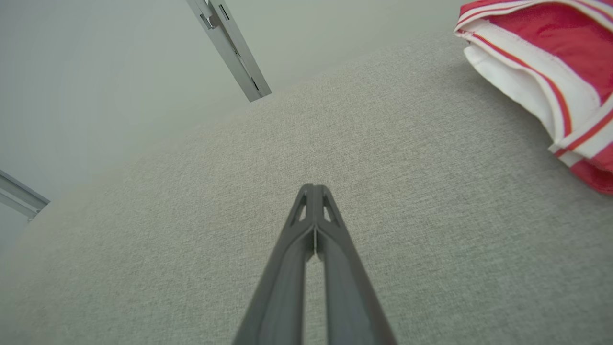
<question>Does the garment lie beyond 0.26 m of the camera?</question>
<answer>no</answer>
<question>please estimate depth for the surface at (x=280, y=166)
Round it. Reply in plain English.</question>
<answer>About 0.24 m.</answer>
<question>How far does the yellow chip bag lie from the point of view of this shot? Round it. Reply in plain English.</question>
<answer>No yellow chip bag in view, so I can't say.</answer>
